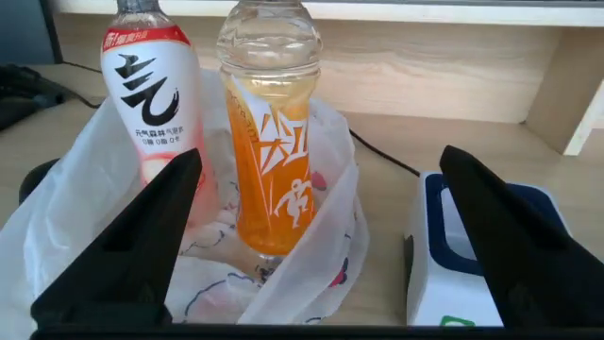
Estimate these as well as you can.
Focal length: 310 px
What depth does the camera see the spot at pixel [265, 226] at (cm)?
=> Around 23.5 cm.
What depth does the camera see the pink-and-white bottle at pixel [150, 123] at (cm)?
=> Around 22.4 cm.
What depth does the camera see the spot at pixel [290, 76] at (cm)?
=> Around 17.1 cm.
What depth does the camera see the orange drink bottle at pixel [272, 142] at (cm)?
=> Around 19.1 cm.
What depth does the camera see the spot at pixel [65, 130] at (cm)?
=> Around 46.1 cm.
